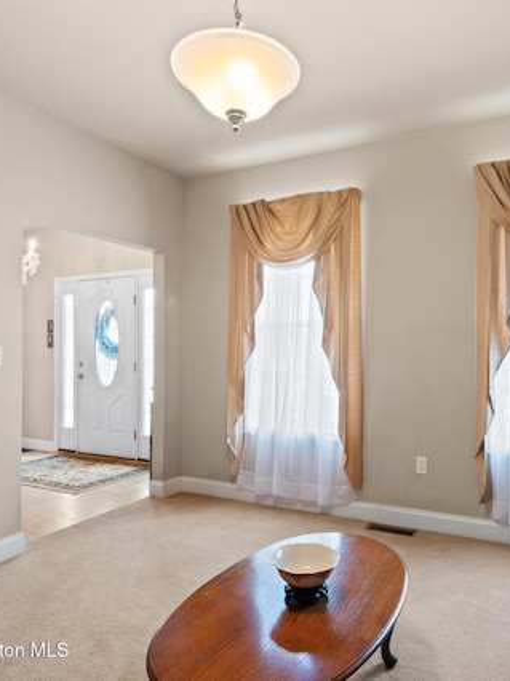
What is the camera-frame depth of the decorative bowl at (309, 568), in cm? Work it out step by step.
Edges: (271, 560), (339, 560)
Actual size parallel to the image plane ≈ 23.8 cm
Size in pixels = 339 - 271 = 68 px
Focal length ≈ 500 px
Depth = focal length · actual size / size in pixels = 500 · 23.8 / 68 = 175.0 cm
